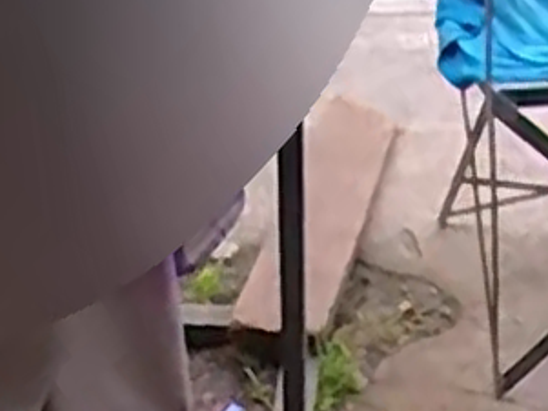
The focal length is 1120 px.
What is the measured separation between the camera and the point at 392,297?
1717 millimetres

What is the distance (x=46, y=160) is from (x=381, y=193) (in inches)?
49.01

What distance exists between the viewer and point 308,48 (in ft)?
3.20

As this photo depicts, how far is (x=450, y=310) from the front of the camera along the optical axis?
1.64 meters

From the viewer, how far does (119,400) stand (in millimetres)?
1336

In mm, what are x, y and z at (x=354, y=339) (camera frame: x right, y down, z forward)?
(113, 188, 1589)

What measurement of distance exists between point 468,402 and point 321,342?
0.688ft

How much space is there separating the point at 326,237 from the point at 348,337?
0.15 metres

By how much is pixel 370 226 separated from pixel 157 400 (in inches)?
25.40

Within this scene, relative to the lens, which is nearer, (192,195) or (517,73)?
(192,195)

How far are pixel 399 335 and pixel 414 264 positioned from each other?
303 millimetres

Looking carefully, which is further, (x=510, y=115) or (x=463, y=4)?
(x=463, y=4)

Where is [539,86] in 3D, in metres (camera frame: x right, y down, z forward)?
(0.308, -0.138, 1.287)

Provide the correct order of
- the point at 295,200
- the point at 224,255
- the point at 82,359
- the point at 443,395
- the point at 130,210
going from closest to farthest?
the point at 130,210, the point at 295,200, the point at 82,359, the point at 443,395, the point at 224,255

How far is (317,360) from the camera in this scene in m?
1.49

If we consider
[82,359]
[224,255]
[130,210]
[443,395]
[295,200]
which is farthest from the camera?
[224,255]

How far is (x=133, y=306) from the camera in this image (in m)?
1.28

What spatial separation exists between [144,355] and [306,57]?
49.2 cm

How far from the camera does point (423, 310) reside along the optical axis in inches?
65.52

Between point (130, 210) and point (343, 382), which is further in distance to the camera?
point (343, 382)

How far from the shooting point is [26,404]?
50.64 inches

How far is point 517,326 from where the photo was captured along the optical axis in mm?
1601

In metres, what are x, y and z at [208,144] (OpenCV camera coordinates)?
(-0.052, -0.049, 0.891)
